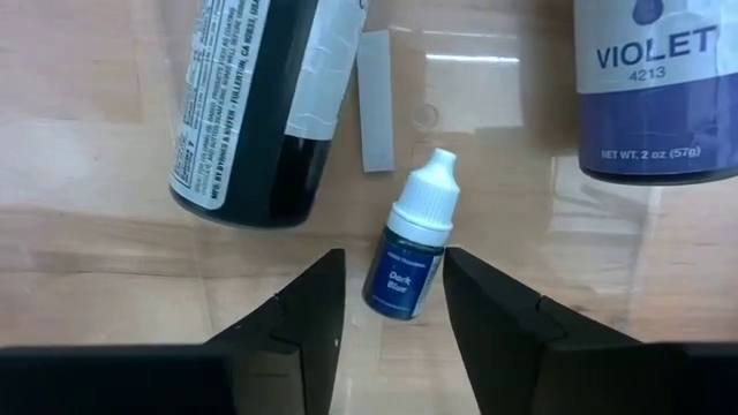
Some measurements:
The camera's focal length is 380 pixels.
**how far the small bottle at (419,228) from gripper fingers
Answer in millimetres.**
18 millimetres.

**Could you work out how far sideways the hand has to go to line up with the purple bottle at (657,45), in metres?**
0.050 metres to the right.

